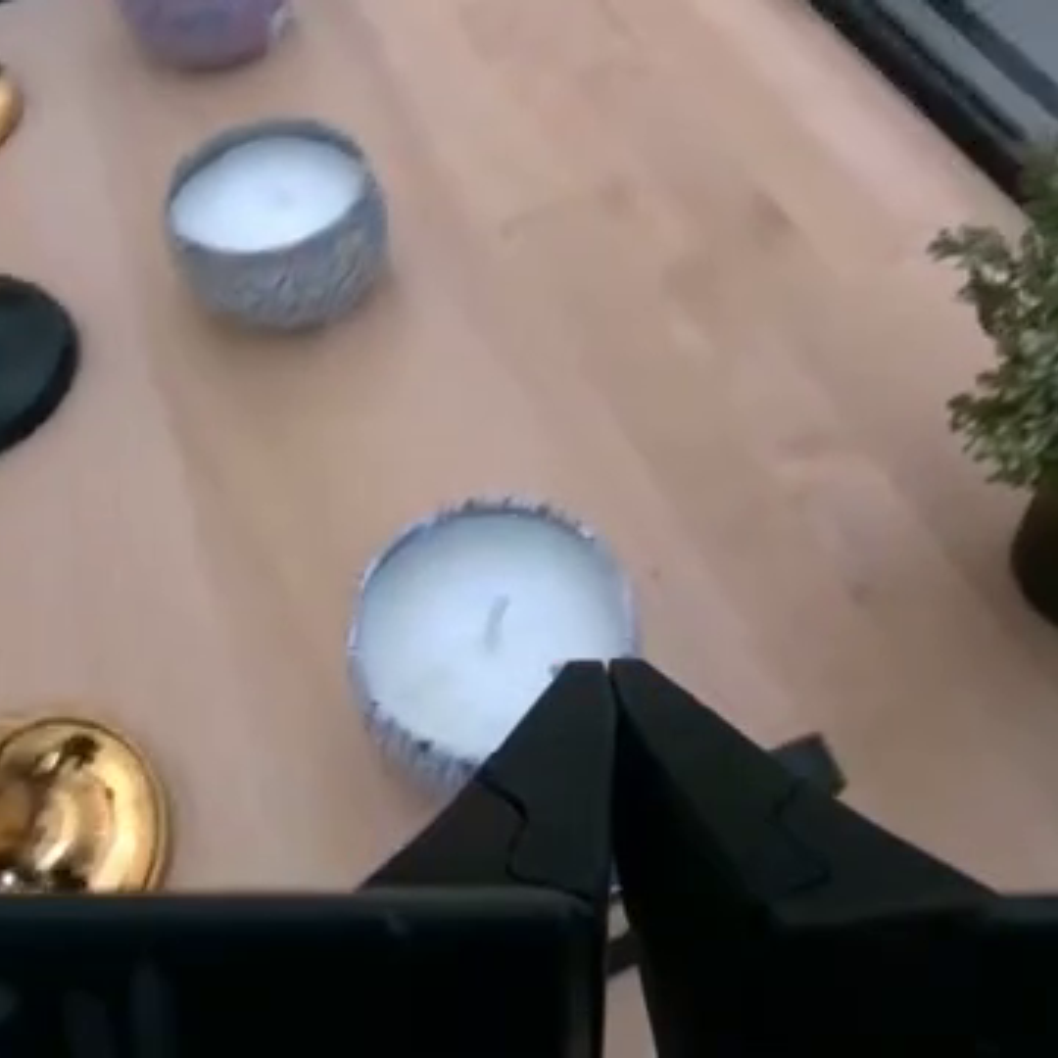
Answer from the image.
Where should a text box go to avoid covering the white candle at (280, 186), right or left?
Answer: right
Which side, left or right, should the arm veer to avoid clipping the white candle?
Answer: right
